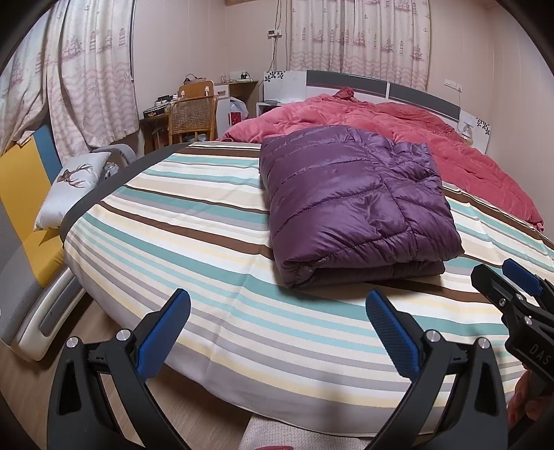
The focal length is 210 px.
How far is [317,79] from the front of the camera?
1869mm

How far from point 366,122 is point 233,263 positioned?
2.912 ft

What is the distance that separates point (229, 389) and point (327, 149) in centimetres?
32.3

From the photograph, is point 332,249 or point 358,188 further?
point 358,188

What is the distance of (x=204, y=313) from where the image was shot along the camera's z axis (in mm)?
195

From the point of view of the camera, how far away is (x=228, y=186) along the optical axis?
420 mm

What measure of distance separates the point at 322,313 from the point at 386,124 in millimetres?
1257

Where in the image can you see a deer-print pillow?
(69, 187)

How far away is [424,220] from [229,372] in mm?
240

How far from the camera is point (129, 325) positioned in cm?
18.3

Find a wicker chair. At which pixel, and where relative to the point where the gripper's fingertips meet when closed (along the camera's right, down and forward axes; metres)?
(192, 118), offset (-0.584, -0.817, 1.103)

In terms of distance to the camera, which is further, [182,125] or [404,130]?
[182,125]

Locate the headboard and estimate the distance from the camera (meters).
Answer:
[381, 85], 1.662 meters

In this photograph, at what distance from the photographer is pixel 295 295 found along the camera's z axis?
212 millimetres

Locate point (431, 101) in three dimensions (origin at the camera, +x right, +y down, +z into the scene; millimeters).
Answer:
(1673, -1411, 1517)

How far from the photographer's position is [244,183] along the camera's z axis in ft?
1.391

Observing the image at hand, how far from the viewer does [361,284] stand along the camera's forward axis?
0.218 meters

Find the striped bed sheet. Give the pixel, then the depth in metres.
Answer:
[194,222], 0.316 metres

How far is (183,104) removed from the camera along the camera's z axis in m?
1.181

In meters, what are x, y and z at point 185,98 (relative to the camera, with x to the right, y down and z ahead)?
(-0.908, -1.318, 1.654)

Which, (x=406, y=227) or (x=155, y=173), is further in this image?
(x=155, y=173)

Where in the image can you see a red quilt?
(416, 132)
